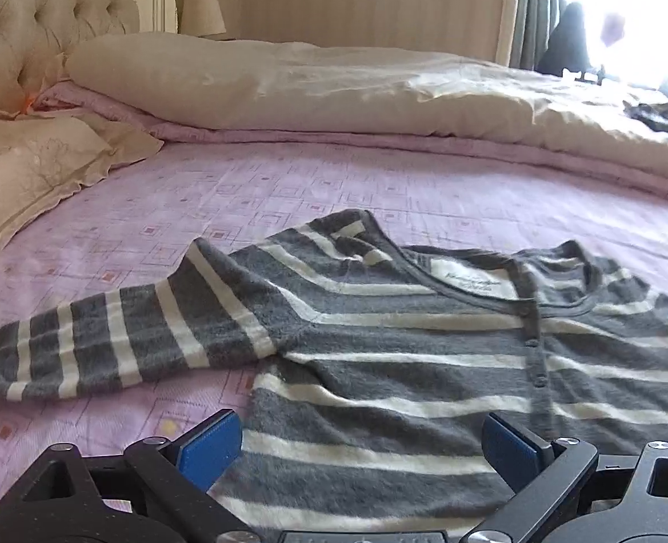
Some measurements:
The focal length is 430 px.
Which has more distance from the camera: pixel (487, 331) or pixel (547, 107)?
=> The more distant is pixel (547, 107).
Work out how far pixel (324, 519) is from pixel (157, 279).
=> Approximately 24.0 cm.
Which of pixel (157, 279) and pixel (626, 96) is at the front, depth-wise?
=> The closer one is pixel (157, 279).
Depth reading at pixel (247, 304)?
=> I'd say 28.1 cm.
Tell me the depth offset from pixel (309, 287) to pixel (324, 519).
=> Estimated -15.2 cm.
